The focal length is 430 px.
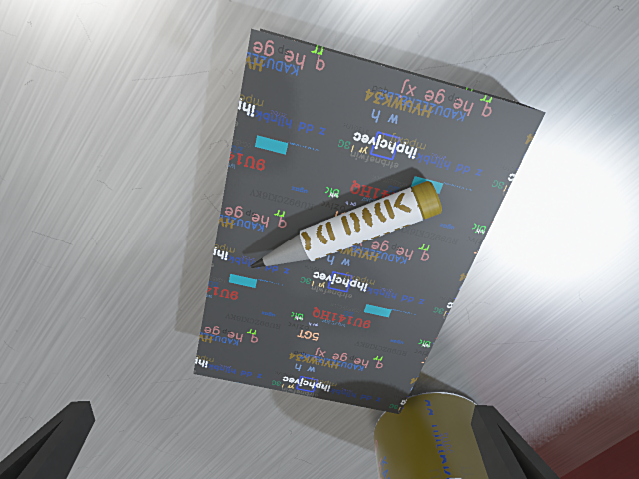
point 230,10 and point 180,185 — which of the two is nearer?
point 230,10

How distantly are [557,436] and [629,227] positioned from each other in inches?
6.06

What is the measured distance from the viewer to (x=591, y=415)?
27.6cm

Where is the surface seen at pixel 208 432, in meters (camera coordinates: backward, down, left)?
(-0.285, 0.129, 0.074)

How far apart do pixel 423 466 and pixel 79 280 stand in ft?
0.686

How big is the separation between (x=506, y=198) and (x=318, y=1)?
125 millimetres

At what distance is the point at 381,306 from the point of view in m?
0.209

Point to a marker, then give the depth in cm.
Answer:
[357, 226], 17.4 cm

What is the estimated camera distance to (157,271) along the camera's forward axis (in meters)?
0.230

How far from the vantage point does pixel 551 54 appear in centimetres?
18.1

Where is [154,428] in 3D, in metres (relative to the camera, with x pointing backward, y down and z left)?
(-0.284, 0.126, 0.110)

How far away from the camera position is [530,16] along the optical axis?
0.572ft

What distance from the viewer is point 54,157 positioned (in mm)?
202

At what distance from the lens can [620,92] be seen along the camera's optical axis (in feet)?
0.614

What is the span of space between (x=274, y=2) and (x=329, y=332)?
151 mm

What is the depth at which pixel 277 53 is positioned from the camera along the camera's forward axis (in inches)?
6.23

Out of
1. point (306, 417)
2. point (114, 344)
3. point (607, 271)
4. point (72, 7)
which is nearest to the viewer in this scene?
point (72, 7)

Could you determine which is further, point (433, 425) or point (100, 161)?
point (433, 425)

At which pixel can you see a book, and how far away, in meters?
[329,167], 0.177 meters
